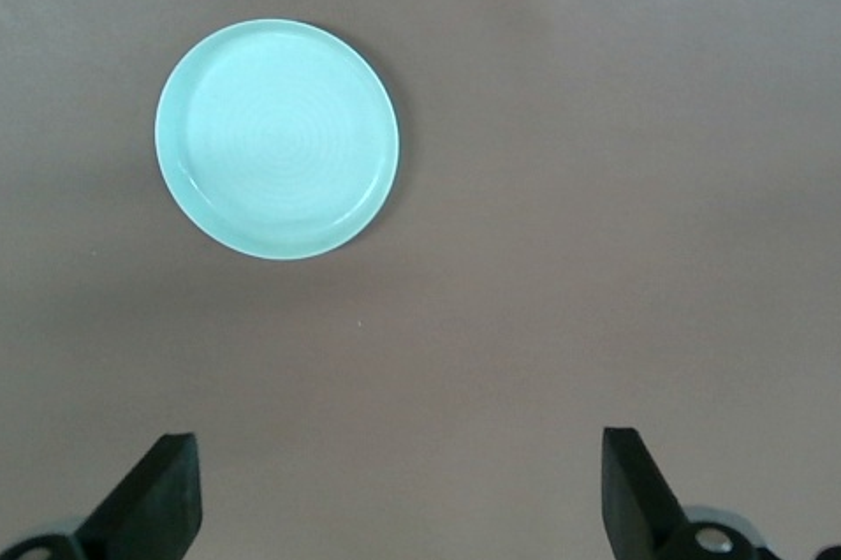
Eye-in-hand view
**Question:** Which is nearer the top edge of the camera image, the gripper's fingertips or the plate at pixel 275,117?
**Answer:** The plate at pixel 275,117

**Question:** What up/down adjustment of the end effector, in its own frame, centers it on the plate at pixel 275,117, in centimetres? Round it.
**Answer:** 8 cm up

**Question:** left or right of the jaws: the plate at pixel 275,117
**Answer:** Left

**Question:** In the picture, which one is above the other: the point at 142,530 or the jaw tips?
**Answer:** The jaw tips

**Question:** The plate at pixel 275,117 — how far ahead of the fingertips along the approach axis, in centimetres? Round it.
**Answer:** 37 cm

